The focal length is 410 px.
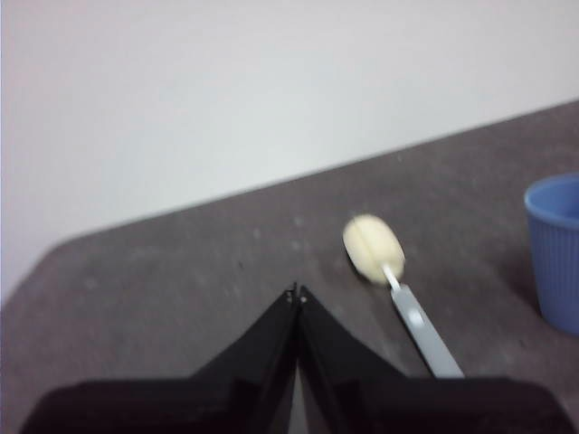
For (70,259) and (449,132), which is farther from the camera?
(449,132)

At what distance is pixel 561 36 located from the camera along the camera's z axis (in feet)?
2.472

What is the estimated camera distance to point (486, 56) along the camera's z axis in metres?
0.745

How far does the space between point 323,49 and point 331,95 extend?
0.077m

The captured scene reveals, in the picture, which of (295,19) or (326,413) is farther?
(295,19)

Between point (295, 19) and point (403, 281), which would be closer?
point (403, 281)

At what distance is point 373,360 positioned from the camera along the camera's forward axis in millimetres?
85

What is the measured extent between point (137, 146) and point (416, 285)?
20.64 inches

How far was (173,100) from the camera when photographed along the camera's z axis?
0.683 metres

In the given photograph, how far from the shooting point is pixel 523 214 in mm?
491

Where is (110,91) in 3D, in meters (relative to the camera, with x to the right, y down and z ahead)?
(-0.297, -0.202, 0.661)

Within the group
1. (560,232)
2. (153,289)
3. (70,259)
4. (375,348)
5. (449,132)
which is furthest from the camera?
(449,132)

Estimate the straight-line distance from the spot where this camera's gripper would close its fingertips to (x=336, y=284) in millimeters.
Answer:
321

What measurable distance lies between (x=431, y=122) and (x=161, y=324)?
0.600m

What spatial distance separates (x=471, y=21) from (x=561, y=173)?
322mm

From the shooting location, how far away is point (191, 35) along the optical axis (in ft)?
2.123

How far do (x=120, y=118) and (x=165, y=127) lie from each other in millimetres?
70

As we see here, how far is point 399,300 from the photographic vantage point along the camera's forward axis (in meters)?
0.369

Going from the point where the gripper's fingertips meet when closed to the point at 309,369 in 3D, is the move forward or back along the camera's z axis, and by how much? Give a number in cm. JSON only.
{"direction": "back", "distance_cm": 3.3}

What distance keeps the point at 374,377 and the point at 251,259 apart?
46.7 cm

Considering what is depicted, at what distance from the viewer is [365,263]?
419 millimetres

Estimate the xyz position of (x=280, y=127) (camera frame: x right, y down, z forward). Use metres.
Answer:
(-0.029, -0.162, 0.733)

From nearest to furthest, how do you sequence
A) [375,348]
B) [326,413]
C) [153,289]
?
[326,413], [375,348], [153,289]

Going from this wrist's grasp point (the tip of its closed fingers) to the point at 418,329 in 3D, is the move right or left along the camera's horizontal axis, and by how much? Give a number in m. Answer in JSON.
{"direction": "right", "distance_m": 0.099}

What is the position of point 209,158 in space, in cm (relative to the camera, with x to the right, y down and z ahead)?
(-15.6, -10.6, 73.5)

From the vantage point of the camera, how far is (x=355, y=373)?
0.080 metres

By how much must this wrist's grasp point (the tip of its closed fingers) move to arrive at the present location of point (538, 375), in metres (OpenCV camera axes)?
(0.173, 0.087, 0.163)
